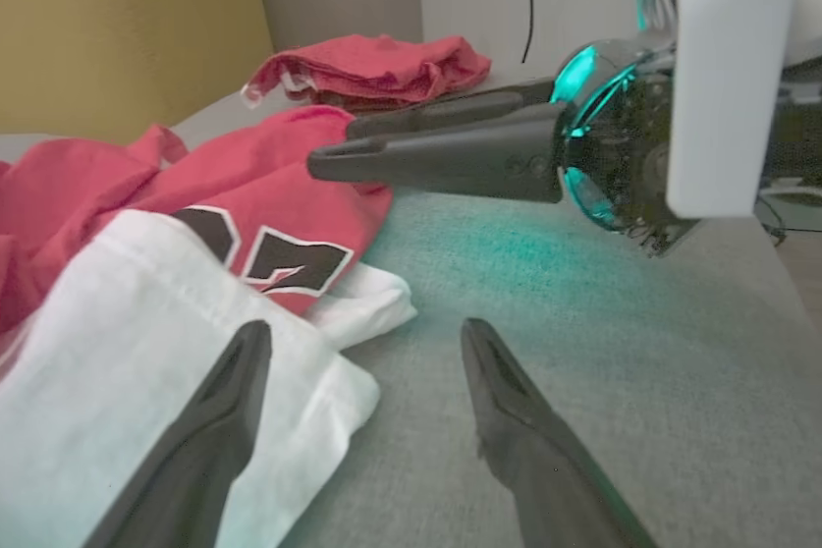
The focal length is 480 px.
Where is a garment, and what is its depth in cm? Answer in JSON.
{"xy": [356, 72], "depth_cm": 33.0}
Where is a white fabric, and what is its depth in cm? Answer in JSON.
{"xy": [63, 415], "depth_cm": 12.8}
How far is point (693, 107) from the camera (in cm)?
10.1
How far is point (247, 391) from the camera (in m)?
0.09
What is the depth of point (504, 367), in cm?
9.1
